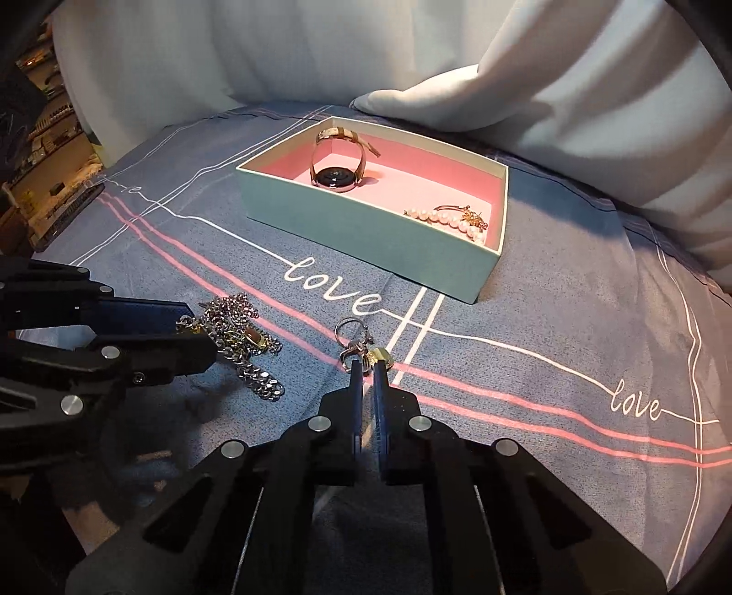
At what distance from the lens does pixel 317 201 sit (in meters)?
0.176

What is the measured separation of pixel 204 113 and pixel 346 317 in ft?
2.216

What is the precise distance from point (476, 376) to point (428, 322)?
0.046 meters

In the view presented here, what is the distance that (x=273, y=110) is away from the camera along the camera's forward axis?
453 mm

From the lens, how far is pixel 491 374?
14.5 centimetres

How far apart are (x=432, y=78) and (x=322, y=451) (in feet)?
1.280

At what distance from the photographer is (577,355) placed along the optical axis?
0.148m

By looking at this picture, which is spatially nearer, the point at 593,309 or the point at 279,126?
the point at 593,309

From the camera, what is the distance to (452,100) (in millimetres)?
245

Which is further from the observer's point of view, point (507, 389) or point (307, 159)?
point (307, 159)

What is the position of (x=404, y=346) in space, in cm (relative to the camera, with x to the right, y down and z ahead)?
(2.2, 2.9, 16.0)

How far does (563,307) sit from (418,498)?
0.167m

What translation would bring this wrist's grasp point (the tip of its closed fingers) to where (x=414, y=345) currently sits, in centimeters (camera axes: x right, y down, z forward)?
(2.7, -0.8, 3.2)

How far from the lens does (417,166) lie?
0.896 feet

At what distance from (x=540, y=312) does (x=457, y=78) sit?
250mm

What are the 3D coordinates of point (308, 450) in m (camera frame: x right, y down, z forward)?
(-0.015, 0.042, 0.067)

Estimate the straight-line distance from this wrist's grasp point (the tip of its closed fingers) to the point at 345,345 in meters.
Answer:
0.032

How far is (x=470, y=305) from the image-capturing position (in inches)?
7.12

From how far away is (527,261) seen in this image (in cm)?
20.8

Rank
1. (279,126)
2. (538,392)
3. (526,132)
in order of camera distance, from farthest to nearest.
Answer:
(279,126)
(526,132)
(538,392)

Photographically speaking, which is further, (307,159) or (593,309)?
(307,159)

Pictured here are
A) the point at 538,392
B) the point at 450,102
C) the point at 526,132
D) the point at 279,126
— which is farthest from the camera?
the point at 279,126

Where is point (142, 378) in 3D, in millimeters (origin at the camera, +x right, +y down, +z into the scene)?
(-77, 28, 71)

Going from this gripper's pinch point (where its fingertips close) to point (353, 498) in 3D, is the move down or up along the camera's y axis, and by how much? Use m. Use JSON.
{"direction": "down", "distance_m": 0.053}

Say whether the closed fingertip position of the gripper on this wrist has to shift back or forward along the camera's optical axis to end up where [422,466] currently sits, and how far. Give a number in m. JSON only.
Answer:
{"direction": "back", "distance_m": 0.062}

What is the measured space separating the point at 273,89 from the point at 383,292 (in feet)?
1.823

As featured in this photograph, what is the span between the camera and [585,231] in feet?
0.778
